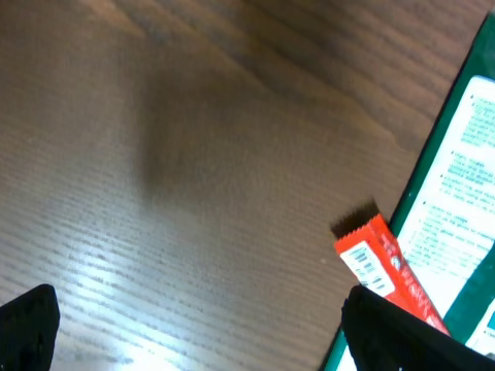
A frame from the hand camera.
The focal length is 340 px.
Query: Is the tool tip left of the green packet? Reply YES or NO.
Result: YES
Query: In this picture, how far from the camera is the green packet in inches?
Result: about 7.7 inches
